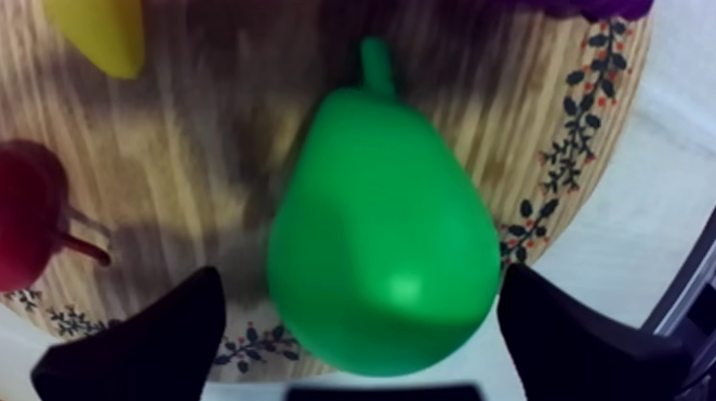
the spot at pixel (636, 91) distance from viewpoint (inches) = 5
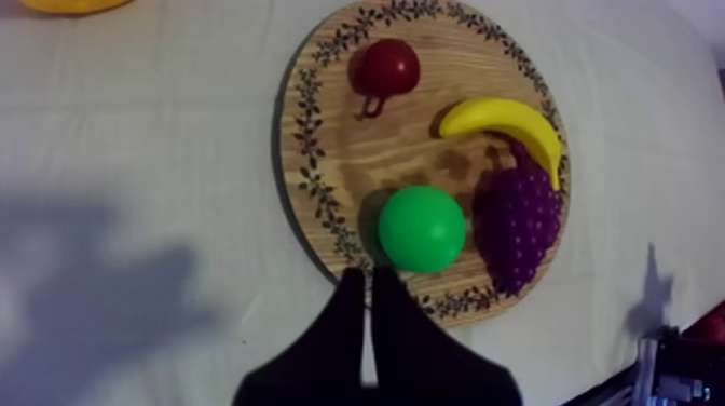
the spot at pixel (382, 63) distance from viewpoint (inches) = 13
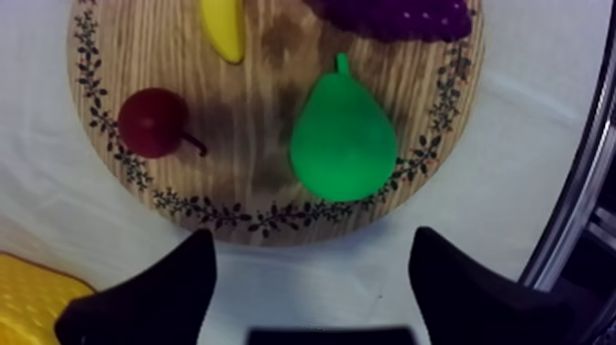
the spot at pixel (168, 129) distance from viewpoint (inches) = 9
